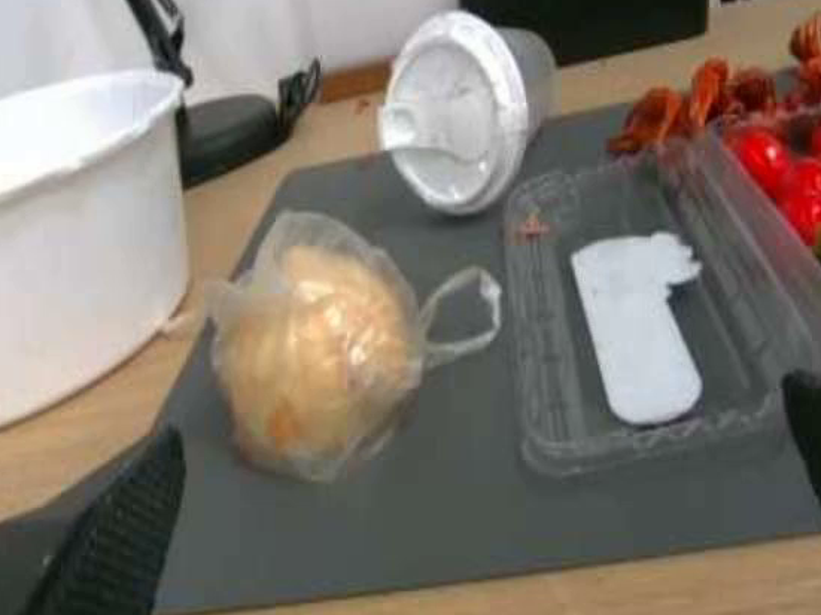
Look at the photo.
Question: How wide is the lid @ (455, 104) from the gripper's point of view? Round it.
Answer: Maybe 9 cm.

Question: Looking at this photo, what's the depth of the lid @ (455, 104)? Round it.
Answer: The camera is 42 cm from the lid @ (455, 104).

